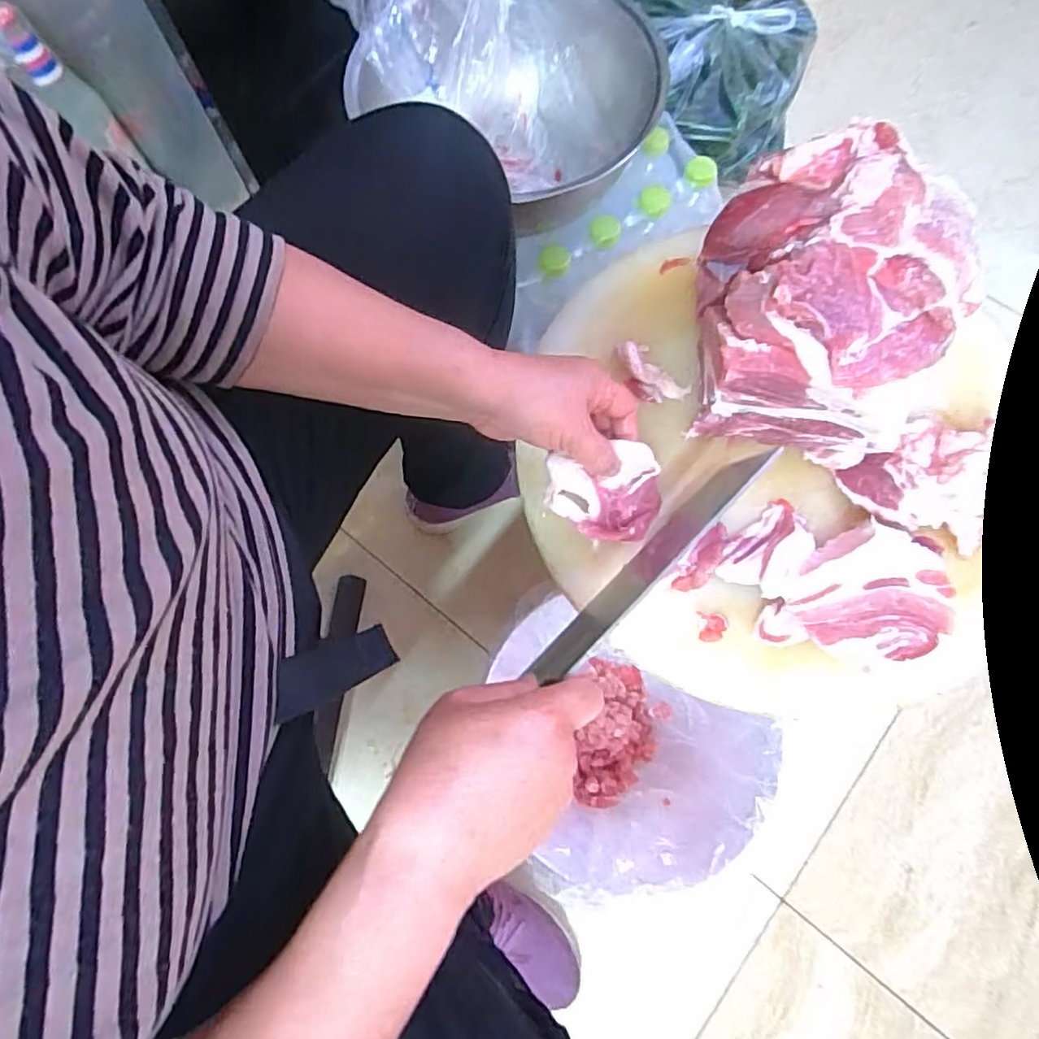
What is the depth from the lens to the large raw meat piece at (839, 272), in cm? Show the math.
Edges: (843, 129), (841, 468)
Physical size across the line of sight ~ 24.4 cm
Apparent size = sqrt((843 - 841)**2 + (468 - 129)**2) = 339 px
Focal length ~ 620 px
Distance = focal length * physical size / apparent size = 620 * 24.4 / 339 = 44.6 cm
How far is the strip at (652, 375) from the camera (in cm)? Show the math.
Edges: (621, 345), (679, 401)
Physical size across the line of sight ~ 6.5 cm
Apparent size = sqrt((679 - 621)**2 + (401 - 345)**2) = 81 px
Distance = focal length * physical size / apparent size = 620 * 6.5 / 81 = 49.8 cm
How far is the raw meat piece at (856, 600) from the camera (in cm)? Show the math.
Edges: (760, 613), (954, 612)
Physical size across the line of sight ~ 13.0 cm
Apparent size = sqrt((954 - 760)**2 + (613 - 612)**2) = 194 px
Distance = focal length * physical size / apparent size = 620 * 13.0 / 194 = 41.5 cm
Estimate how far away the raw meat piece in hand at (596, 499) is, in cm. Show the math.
Edges: (545, 500), (661, 499)
Physical size across the line of sight ~ 8.1 cm
Apparent size = sqrt((661 - 545)**2 + (500 - 499)**2) = 116 px
Distance = focal length * physical size / apparent size = 620 * 8.1 / 116 = 43.3 cm
